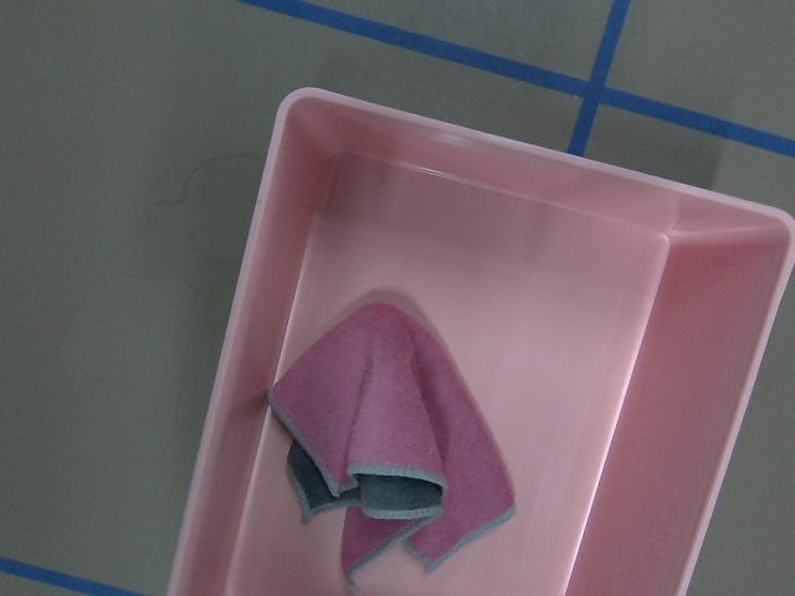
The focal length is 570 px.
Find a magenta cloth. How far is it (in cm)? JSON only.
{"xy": [374, 402], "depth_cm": 31.5}
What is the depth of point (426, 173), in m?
0.354
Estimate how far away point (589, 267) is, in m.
0.360
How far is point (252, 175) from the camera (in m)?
0.358
